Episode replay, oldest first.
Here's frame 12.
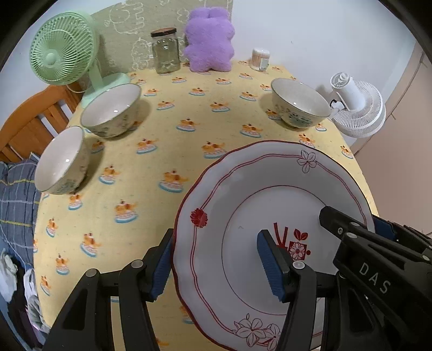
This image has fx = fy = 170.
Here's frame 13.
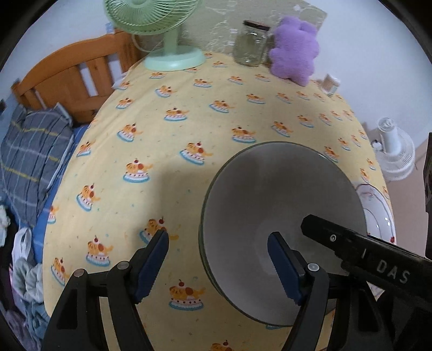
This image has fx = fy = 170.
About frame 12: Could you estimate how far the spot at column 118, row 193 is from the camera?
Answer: about 0.220m
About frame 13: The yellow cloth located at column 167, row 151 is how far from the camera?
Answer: about 0.218m
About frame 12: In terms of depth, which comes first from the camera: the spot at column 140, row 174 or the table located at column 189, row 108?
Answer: the spot at column 140, row 174
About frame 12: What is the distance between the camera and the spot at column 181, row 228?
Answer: about 0.103m
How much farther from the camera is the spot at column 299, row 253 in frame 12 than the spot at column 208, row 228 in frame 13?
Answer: 0.026m
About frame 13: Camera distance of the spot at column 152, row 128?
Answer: about 0.231m
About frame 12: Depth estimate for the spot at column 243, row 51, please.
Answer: about 0.415m
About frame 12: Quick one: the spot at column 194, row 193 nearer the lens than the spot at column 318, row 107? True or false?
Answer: true
